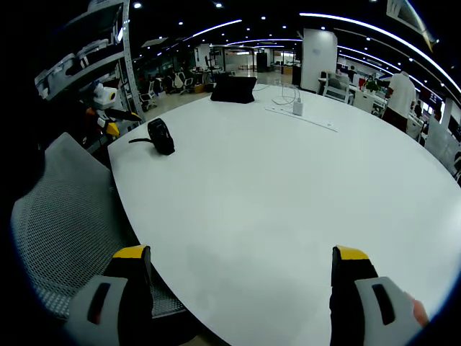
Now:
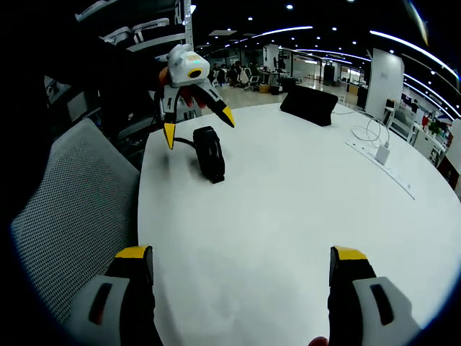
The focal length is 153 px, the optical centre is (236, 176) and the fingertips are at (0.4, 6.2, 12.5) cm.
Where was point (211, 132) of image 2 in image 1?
[160, 121]
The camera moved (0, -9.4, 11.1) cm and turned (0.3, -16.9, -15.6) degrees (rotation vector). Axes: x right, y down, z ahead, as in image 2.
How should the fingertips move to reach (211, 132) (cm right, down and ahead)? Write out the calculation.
Match in image 1: (160, 121)
Lens distortion: too large to triangulate
Estimated depth ≈ 26.9 cm
Right of the camera ≈ -4.7 cm
Down from the camera ≈ -8.0 cm
Offset = (right, down, depth) - fingertips = (-4.7, -8.0, 26.9) - (0.4, 6.2, 12.5) = (-5.1, -14.2, 14.4) cm
Between the fingers? no
